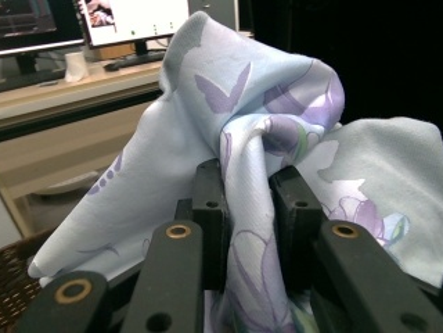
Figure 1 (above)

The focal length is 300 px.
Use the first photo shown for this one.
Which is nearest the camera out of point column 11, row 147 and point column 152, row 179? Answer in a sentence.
Pretty sure it's point column 152, row 179.

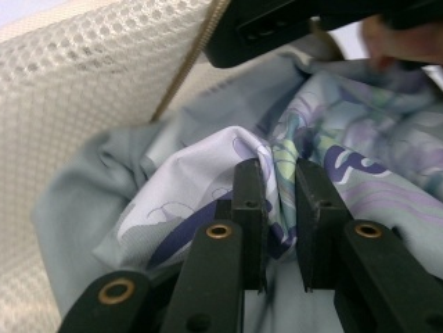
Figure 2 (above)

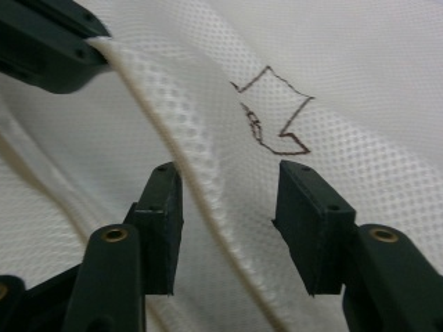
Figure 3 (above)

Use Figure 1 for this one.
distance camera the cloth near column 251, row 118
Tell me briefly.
Around 0.092 m.

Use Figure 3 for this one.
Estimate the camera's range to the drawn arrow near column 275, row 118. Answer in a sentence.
It's about 0.164 m away.

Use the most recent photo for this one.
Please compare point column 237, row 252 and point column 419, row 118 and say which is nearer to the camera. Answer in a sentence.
Pretty sure it's point column 237, row 252.

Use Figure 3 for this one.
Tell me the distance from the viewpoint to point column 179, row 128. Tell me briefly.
0.079 m.

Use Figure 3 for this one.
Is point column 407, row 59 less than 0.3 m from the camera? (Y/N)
Y.

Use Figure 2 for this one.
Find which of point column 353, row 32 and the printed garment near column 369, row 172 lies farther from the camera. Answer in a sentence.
The farther one is point column 353, row 32.

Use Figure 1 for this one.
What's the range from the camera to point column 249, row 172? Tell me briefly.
Looks like 0.083 m.

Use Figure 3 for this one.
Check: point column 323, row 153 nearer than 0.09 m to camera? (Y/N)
N.

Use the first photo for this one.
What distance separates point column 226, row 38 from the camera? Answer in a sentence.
It's about 0.098 m away.

